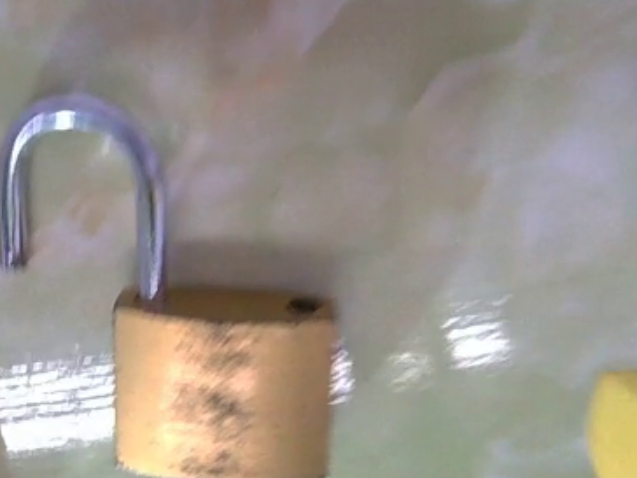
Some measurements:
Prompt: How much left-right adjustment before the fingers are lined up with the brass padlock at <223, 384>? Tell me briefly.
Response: Close to 1.0 centimetres left.

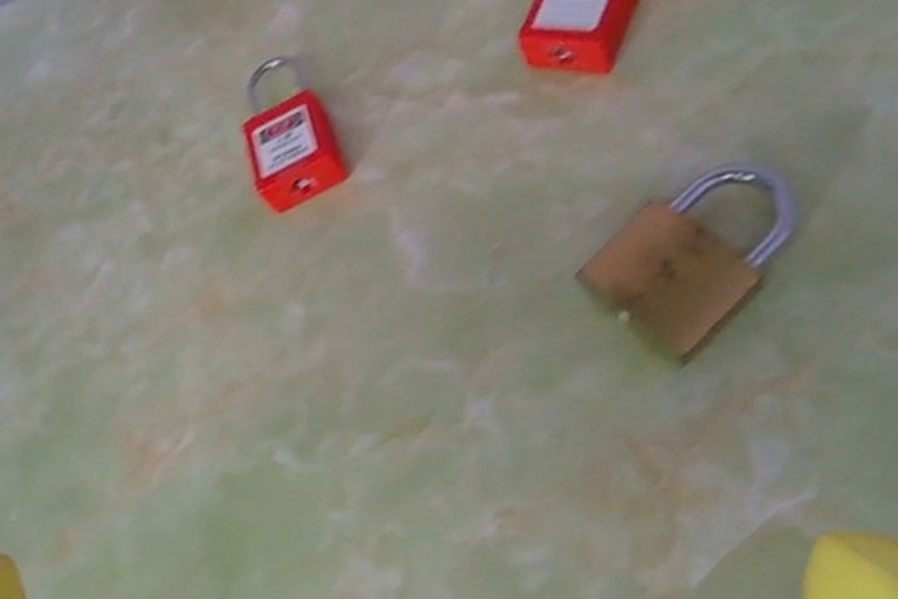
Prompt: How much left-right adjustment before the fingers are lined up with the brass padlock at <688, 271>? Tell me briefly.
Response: Close to 9.5 centimetres right.

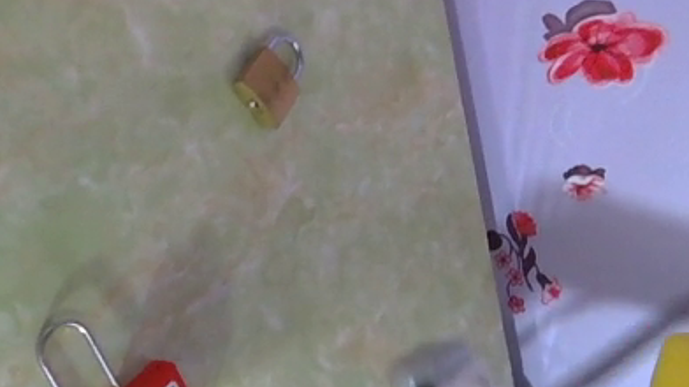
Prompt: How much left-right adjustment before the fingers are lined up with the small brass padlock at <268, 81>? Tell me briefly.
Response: Close to 3.1 centimetres left.

